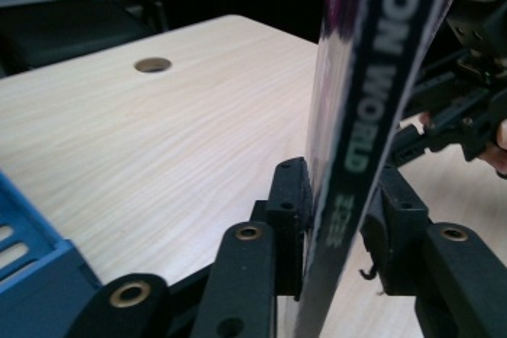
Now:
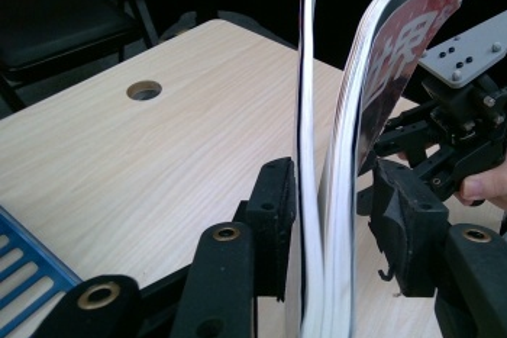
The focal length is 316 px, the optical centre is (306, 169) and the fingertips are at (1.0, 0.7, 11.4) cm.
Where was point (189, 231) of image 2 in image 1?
[181, 192]
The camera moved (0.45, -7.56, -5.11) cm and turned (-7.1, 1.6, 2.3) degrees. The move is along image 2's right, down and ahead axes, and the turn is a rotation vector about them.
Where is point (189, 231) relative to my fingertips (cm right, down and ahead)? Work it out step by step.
In image 1: (181, 192)
Lens distortion: small
Corrected for the turn = (181, 192) rotated by (7.1, -1.6, -2.3) degrees = (171, 158)
Disparity in y = 158 - 231 = -73 px
Pixels from centre = 158 - 169 = -11 px
Depth = (focal length * move down - pixels from centre * move ahead) / disparity = (316 * (-7.56) - (-11) * (-5.11)) / (-73) = (-2388.96 - 56.21) / (-73) = -2445.17 / (-73) = 33.5 cm
Right of the camera ~ -12.6 cm
Down from the camera ~ 6.6 cm
Offset = (right, down, depth) - fingertips = (-12.6, 6.6, 33.5) - (1.0, 0.7, 11.4) = (-13.6, 5.9, 22.1) cm
Between the fingers? no
